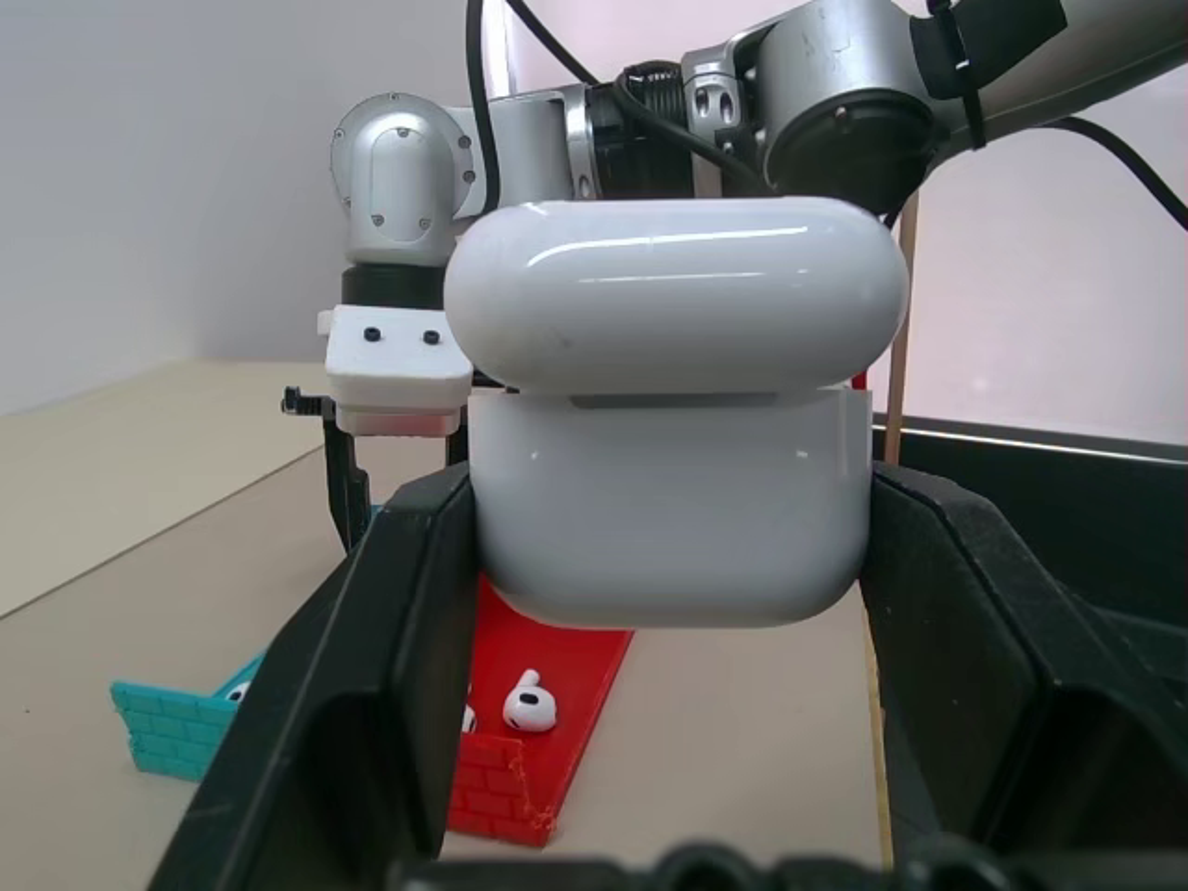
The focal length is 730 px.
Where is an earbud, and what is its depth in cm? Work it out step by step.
Position in the image: (529, 706)
Edge pixels: (505, 701), (554, 701)
Span in pixels = 554 - 505 = 49 px
Physical span ≈ 1.6 cm
Depth = focal length · physical span / span in pixels = 730 · 1.6 / 49 = 23.8 cm
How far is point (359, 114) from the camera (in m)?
0.283
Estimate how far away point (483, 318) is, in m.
0.077
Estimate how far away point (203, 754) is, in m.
0.223
